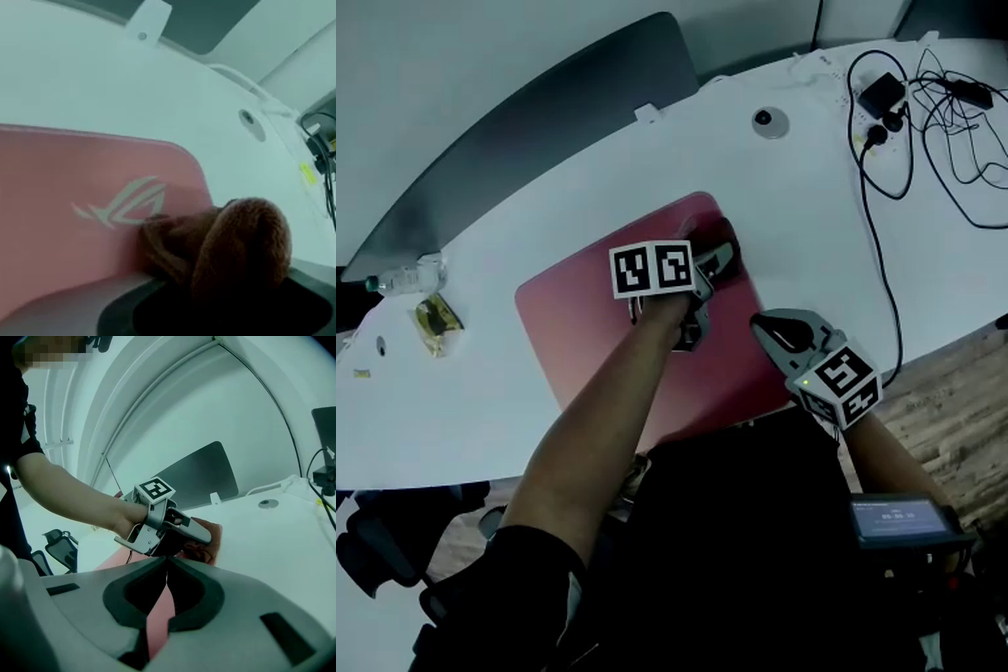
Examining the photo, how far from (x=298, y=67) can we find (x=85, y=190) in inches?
28.45

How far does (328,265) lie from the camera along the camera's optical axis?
0.188 m

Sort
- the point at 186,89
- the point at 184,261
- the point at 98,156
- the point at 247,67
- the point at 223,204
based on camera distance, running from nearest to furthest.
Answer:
the point at 184,261 < the point at 98,156 < the point at 223,204 < the point at 186,89 < the point at 247,67

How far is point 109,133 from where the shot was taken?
0.436 ft

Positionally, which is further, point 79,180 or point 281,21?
point 281,21

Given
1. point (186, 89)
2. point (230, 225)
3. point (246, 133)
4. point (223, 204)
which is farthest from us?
point (246, 133)

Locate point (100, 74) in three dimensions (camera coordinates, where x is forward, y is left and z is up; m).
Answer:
(0.156, 0.063, 0.081)

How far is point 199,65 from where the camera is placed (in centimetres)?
27.3

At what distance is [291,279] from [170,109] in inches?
6.79

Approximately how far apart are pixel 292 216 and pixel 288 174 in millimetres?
89

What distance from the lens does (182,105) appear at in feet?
0.639

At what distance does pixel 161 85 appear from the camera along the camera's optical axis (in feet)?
0.633

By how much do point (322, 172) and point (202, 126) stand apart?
29.1 cm

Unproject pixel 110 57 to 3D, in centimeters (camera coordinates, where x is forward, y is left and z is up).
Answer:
(17.2, 6.3, 10.8)

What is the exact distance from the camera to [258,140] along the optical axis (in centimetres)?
25.5

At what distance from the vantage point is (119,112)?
0.481 ft

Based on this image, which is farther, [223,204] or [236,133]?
[236,133]

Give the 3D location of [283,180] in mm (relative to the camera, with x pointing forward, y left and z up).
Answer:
(236, -174, -19)

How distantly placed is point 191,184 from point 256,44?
1.912ft

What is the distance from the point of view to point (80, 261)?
3.39 inches

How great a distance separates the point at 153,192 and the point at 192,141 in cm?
7.4

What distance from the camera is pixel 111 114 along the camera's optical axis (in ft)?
0.465

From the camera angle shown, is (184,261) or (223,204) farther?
(223,204)
